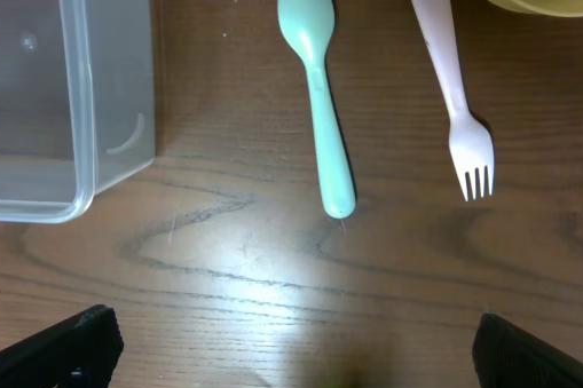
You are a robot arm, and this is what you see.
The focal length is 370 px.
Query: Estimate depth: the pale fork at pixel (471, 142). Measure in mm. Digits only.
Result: 232
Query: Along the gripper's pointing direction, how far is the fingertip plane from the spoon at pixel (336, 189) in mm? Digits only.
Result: 161
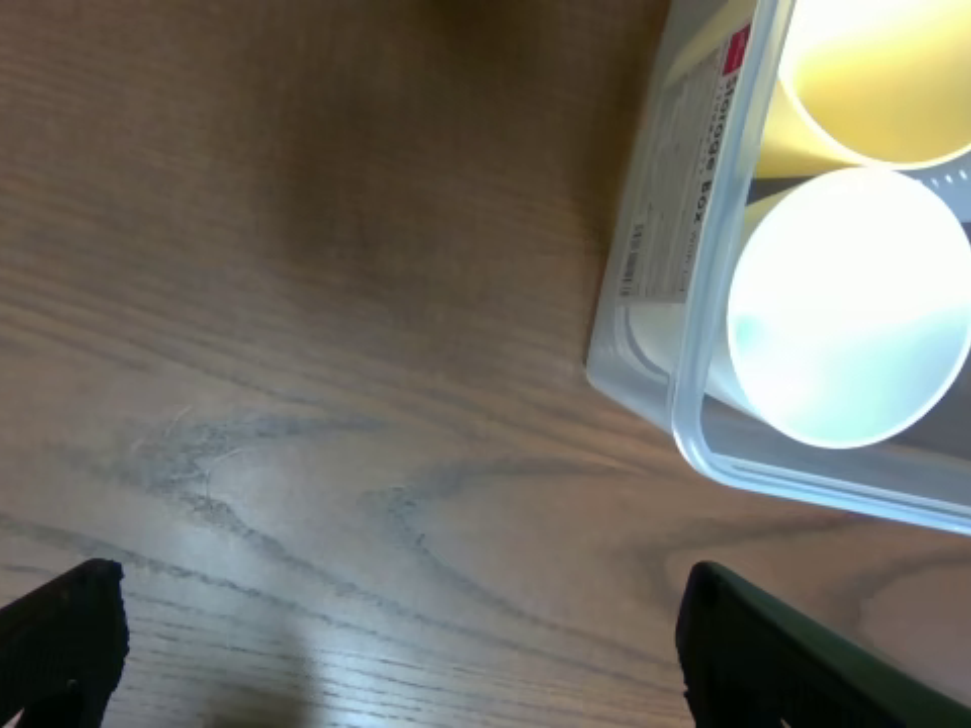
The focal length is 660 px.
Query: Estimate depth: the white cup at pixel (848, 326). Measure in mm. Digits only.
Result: 189
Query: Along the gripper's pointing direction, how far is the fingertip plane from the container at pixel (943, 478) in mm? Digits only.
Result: 171
